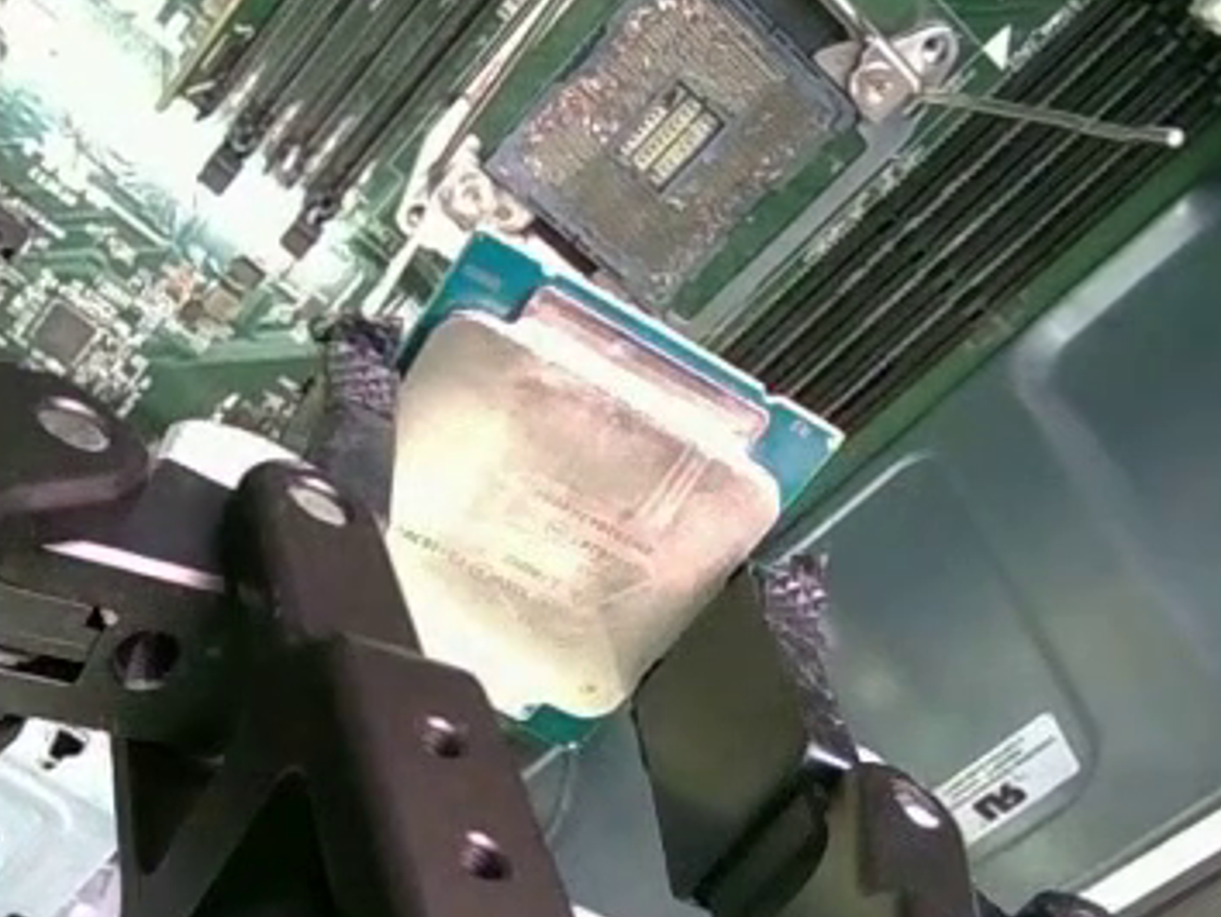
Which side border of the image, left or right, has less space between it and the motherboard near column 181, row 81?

left

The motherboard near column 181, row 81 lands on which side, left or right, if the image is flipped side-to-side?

right

